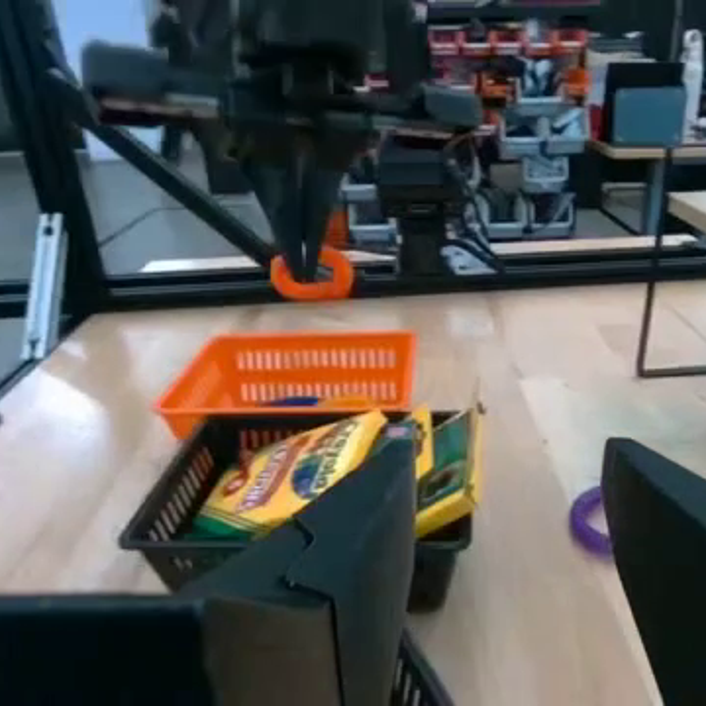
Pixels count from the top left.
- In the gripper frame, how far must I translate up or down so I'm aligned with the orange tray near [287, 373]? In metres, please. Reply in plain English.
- The up/down move of the end effector in its own frame that lines it up with the orange tray near [287, 373] is 0.12 metres down.
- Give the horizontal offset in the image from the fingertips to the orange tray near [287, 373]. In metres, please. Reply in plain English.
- The lateral offset of the orange tray near [287, 373] from the gripper fingertips is 0.13 metres to the left.
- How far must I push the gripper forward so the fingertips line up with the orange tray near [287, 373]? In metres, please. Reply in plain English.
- In the pointing direction, the distance still to close between the jaws and the orange tray near [287, 373] is 0.34 metres.
